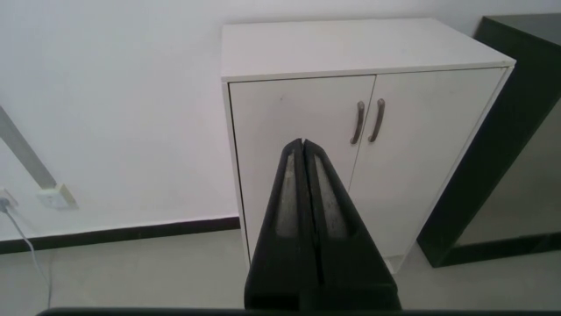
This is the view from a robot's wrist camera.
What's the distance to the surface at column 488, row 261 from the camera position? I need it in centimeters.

111.6cm

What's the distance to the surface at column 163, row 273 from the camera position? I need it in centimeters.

104.3cm

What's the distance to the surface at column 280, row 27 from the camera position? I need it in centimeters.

63.1cm

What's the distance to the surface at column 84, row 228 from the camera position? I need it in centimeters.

106.1cm

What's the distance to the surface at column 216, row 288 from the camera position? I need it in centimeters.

101.1cm

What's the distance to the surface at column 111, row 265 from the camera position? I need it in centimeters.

106.1cm

